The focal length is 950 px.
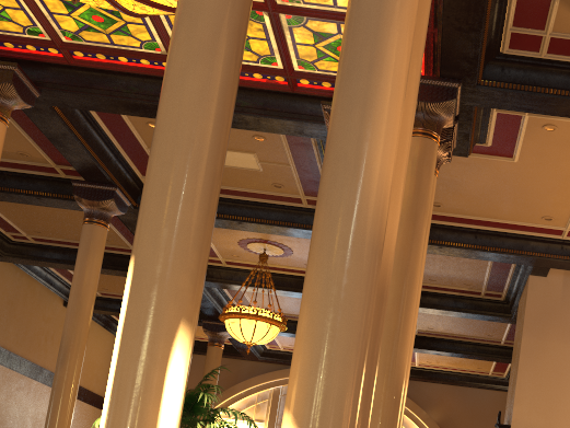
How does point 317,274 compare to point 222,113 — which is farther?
point 222,113

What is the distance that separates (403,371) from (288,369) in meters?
17.5

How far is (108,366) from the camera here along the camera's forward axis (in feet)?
87.0

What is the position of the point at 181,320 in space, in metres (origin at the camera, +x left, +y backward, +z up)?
(0.48, -4.55, -0.49)

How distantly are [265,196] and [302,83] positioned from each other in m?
3.89

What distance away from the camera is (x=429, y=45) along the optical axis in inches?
386

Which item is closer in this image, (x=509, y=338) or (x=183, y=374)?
(x=183, y=374)

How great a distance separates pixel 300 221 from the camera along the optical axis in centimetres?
1505

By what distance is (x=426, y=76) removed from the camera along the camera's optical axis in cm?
987

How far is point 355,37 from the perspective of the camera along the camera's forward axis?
16.0 feet

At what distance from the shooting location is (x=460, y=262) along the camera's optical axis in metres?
16.2

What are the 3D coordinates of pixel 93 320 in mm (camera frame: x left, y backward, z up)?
(4653, -24437, -2640)

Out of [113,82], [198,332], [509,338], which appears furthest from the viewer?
[198,332]

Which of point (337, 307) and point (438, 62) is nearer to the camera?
point (337, 307)

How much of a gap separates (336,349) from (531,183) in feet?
29.0

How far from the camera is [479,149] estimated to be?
39.2 feet

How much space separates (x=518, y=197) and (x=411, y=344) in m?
3.93

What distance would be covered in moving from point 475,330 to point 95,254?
9234mm

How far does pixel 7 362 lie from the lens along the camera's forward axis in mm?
20681

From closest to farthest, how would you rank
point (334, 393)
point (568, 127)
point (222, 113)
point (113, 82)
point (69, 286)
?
point (334, 393) < point (222, 113) < point (568, 127) < point (113, 82) < point (69, 286)

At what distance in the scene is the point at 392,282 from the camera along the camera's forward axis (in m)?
9.37

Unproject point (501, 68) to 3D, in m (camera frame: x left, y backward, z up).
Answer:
(-2.14, -9.85, 1.45)

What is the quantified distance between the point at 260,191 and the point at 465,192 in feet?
10.3
